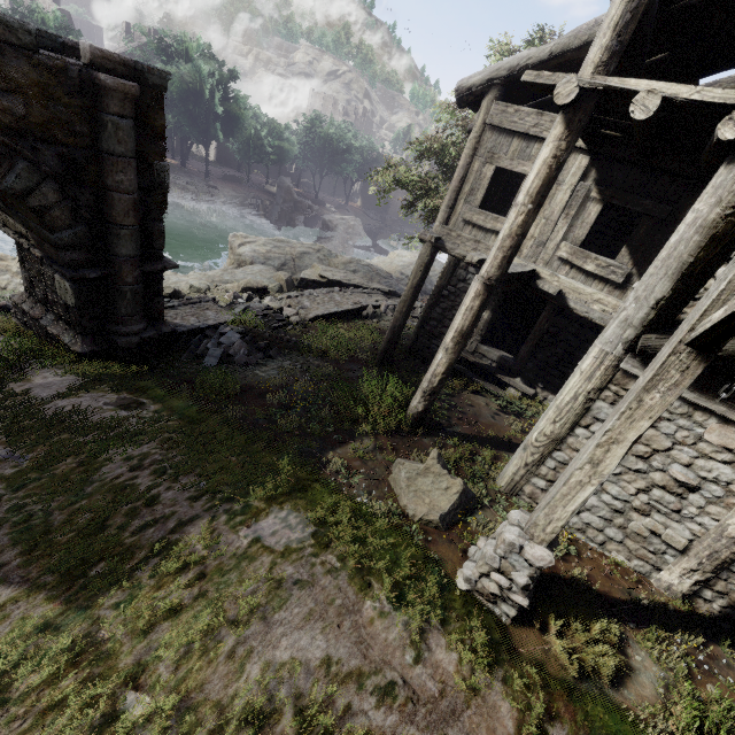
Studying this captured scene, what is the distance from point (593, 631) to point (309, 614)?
3.60 meters

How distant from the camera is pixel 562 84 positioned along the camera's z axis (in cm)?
493

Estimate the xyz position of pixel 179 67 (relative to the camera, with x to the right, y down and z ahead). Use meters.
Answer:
(-18.65, -29.83, 36.50)

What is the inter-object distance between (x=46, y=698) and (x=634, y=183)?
34.4 feet

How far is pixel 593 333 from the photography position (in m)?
9.67

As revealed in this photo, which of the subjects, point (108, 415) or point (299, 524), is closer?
point (299, 524)

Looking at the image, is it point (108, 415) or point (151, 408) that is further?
point (151, 408)

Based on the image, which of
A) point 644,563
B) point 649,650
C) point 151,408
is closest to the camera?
point 649,650

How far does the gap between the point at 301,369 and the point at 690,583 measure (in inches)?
343

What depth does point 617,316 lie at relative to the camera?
5.31m

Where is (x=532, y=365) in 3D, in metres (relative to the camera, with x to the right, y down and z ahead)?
(4.88, -0.05, 10.88)

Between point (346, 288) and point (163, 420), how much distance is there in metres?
13.5

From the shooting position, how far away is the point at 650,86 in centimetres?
451

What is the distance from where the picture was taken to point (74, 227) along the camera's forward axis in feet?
22.9

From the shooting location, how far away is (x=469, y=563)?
4.89m

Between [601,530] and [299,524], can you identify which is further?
[601,530]

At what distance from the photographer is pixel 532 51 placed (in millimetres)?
7184

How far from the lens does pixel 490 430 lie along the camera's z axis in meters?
8.96

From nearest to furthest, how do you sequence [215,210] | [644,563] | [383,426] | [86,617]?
[86,617]
[644,563]
[383,426]
[215,210]

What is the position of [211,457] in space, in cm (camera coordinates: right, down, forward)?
(-245, 142, 579)

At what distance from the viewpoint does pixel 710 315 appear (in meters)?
2.92

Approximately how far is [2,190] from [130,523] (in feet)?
19.0

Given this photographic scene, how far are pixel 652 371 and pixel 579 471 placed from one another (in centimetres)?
124
